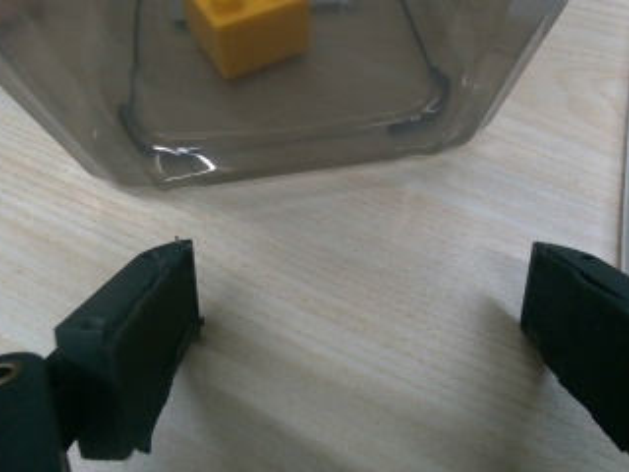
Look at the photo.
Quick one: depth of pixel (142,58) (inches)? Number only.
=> 5.6
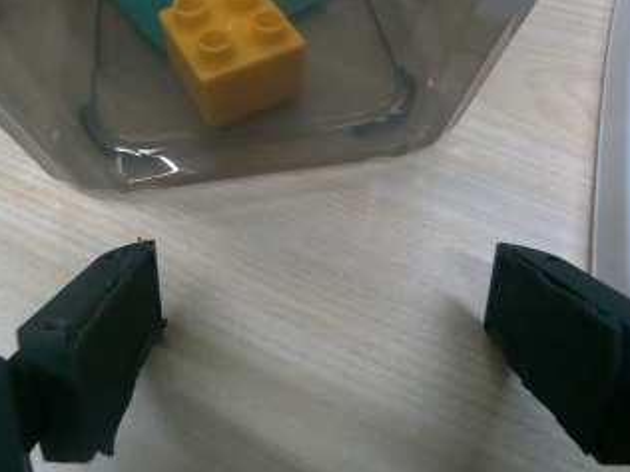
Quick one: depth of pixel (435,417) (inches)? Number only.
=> 3.8
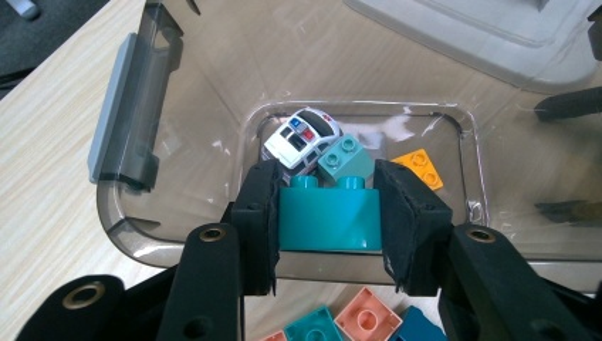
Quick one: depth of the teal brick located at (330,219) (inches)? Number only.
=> 3.9
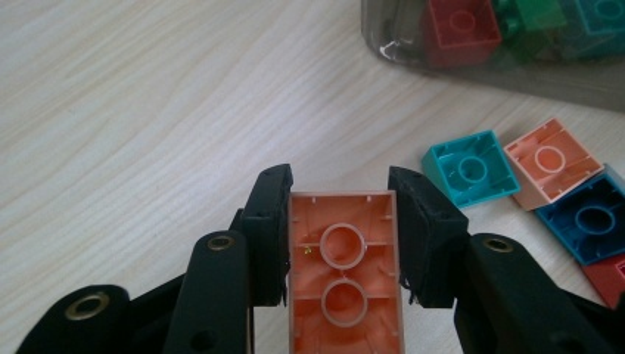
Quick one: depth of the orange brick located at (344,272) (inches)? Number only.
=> 3.6
